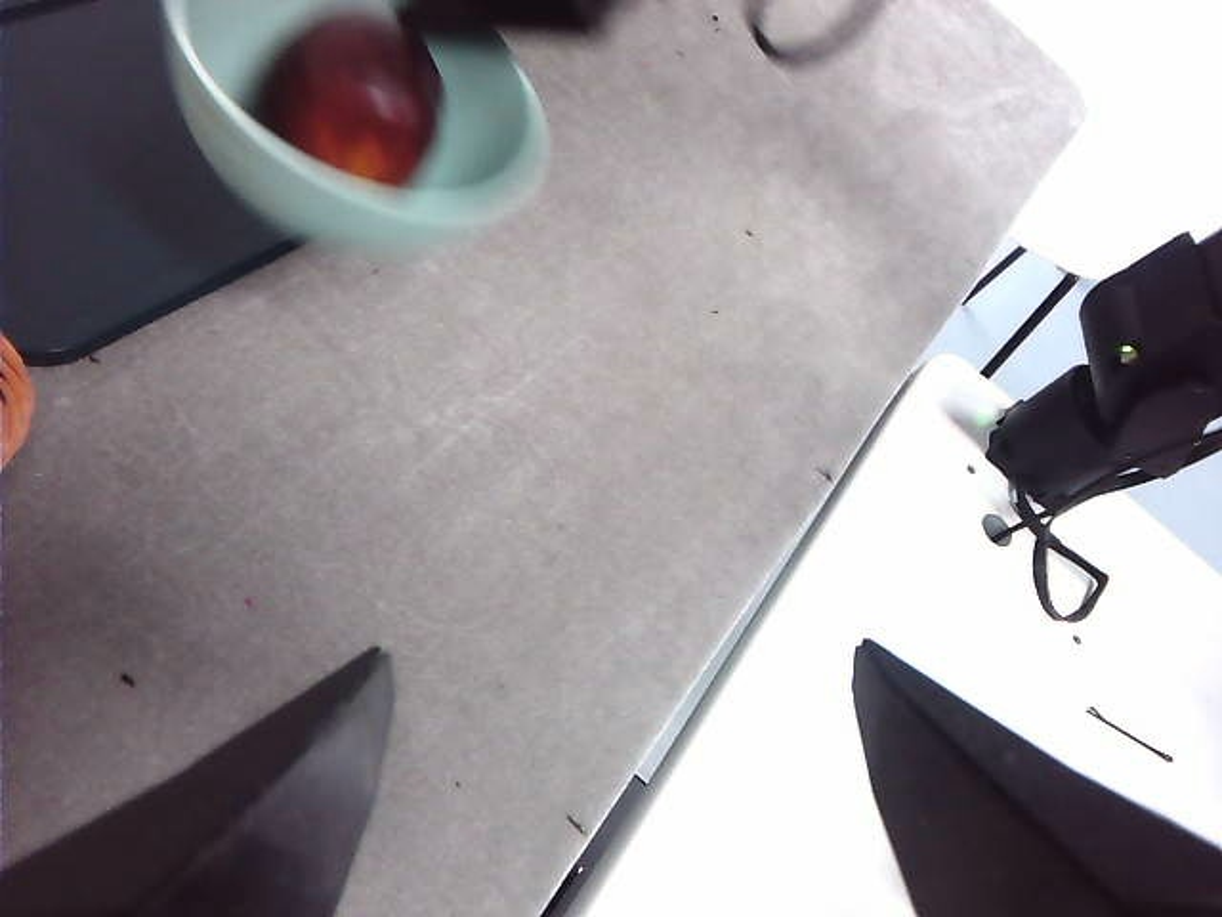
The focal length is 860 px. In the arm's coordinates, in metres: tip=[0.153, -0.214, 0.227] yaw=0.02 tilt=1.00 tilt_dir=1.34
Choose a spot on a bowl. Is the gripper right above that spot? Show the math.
Bowl: at (287, 184)
Going straight down, the gripper lands at: (403, 886)
Offset right in the picture ≈ -0.077 m
Offset up in the picture ≈ 0.179 m
Picture right, in the arm's axes = (cos(yaw), sin(yaw)) = (cos(0.02), sin(0.02)) = (1.000, 0.020)
Picture up, in the arm's axes = (-sin(yaw), cos(yaw)) = (-0.020, 1.000)
Move = offset right · picture right + offset up · picture up = -0.077 · (1.000, 0.020) + 0.179 · (-0.020, 1.000) = (-0.081, 0.177) m
Target = tip + move = (0.153, -0.214) + (-0.081, 0.177) = (0.072, -0.037) m
Distance to move = √((-0.081)² + 0.177²) = 0.195 m
Lined up (within 0.02 m)? 0.195 ≥ 0.02, so no
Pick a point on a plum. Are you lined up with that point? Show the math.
Plum: at (354, 100)
Going straight down, the gripper lands at: (403, 886)
Offset right in the picture ≈ -0.065 m
Offset up in the picture ≈ 0.212 m
Picture right, in the arm's axes = (cos(yaw), sin(yaw)) = (cos(0.02), sin(0.02)) = (1.000, 0.020)
Picture up, in the arm's axes = (-sin(yaw), cos(yaw)) = (-0.020, 1.000)
Move = offset right · picture right + offset up · picture up = -0.065 · (1.000, 0.020) + 0.212 · (-0.020, 1.000) = (-0.069, 0.211) m
Target = tip + move = (0.153, -0.214) + (-0.069, 0.211) = (0.084, -0.003) m
Distance to move = √((-0.069)² + 0.211²) = 0.222 m
Lined up (within 0.02 m)? 0.222 ≥ 0.02, so no
